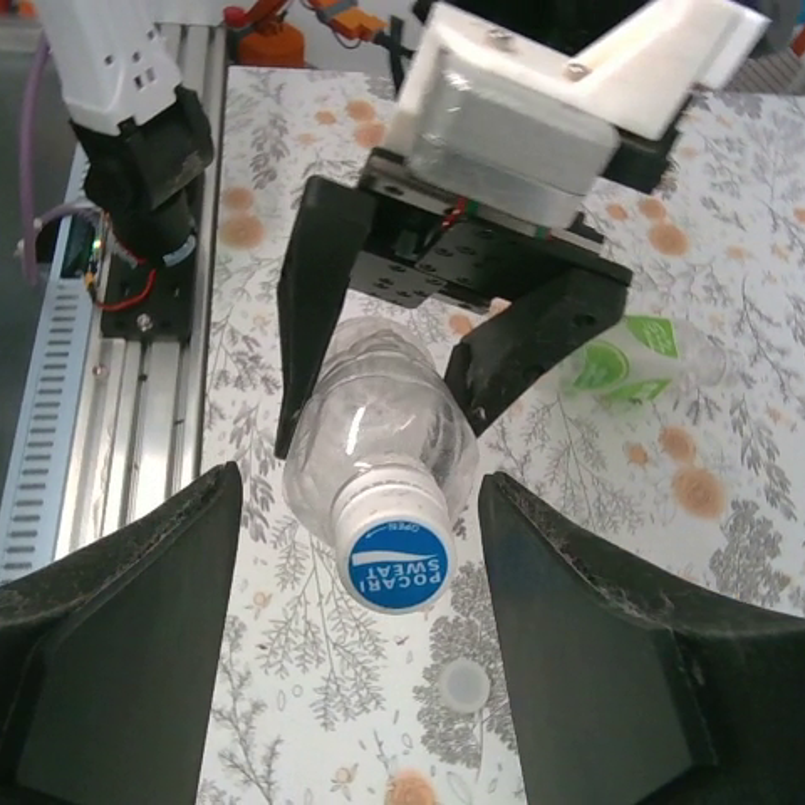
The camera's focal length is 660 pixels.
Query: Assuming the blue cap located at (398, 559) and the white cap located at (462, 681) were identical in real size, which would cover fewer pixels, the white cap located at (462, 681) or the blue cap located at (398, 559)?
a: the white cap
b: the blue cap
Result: a
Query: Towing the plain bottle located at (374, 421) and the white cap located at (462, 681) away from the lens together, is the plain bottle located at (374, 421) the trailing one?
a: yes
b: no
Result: a
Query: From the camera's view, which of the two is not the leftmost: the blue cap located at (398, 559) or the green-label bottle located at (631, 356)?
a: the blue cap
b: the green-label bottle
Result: b
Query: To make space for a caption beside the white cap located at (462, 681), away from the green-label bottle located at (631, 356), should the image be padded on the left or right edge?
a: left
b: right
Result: a
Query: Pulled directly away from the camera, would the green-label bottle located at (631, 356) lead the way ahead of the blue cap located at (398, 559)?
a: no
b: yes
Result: b
